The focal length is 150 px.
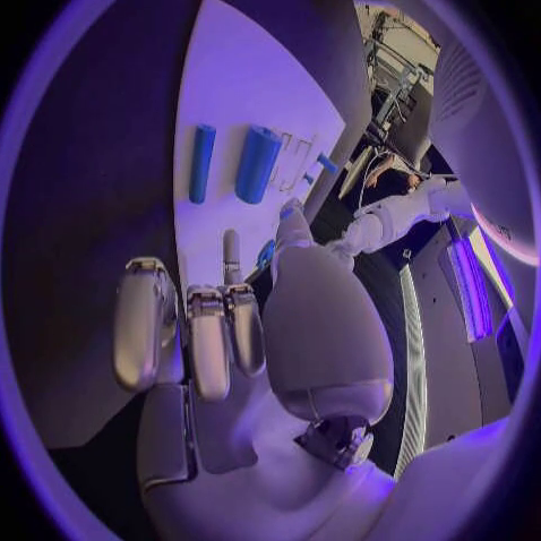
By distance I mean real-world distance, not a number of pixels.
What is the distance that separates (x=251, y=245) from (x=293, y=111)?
20.3 centimetres

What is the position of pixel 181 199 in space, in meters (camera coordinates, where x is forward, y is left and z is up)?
(0.109, 0.074, 0.047)

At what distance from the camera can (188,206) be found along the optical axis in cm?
11.9

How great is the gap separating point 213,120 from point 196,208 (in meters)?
0.065

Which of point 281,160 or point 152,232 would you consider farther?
point 281,160

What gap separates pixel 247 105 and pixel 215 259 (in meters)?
0.163

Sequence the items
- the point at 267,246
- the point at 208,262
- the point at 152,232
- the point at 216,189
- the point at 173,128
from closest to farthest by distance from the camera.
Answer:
the point at 173,128 → the point at 152,232 → the point at 216,189 → the point at 208,262 → the point at 267,246

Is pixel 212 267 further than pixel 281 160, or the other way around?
pixel 212 267

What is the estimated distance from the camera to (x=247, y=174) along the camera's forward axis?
5.10 inches

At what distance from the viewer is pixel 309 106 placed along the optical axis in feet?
0.484

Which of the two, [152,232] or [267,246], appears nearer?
[152,232]

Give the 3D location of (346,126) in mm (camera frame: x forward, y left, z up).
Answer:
(285, -191, 285)

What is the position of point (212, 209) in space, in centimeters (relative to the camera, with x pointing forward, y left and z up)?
(14.8, 6.1, 5.1)

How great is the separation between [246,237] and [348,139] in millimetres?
406

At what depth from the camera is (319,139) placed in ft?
0.738

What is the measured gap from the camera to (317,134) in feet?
0.677

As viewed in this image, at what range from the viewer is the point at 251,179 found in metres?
0.132

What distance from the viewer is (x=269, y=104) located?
0.363ft

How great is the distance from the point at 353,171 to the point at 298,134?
167.2cm

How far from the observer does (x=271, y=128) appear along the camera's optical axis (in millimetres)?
133

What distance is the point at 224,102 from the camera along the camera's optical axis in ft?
0.268

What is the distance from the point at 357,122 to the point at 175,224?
0.506m

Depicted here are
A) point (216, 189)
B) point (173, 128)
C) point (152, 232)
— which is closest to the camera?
point (173, 128)
